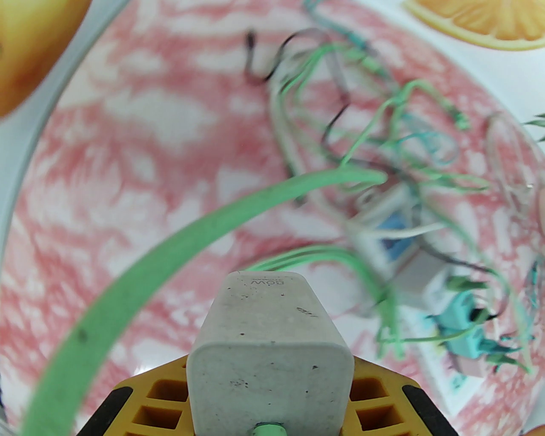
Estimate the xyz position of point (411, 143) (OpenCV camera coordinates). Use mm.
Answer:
(164, -84, 280)

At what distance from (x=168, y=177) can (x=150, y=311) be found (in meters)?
0.112

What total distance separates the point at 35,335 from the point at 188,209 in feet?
0.672

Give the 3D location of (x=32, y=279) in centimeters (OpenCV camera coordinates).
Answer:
(-21.7, 5.7, 19.4)

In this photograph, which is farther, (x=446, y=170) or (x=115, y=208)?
(x=446, y=170)

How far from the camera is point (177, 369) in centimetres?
7.3

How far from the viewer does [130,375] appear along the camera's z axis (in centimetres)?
20.3

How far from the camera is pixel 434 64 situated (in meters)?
0.311

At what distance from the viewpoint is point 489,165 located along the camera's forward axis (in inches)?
12.15

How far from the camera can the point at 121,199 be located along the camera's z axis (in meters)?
0.221

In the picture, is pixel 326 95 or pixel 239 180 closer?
pixel 239 180

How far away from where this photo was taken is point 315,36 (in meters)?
0.274

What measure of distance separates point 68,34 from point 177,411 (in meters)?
0.395

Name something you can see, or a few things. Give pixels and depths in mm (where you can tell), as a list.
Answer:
- white charger plug (273, 340): 46 mm
- green cable (169, 255)

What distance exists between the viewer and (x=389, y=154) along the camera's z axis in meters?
0.271

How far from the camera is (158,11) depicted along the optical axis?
245mm

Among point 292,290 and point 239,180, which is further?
point 239,180

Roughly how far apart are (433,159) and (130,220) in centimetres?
32.0
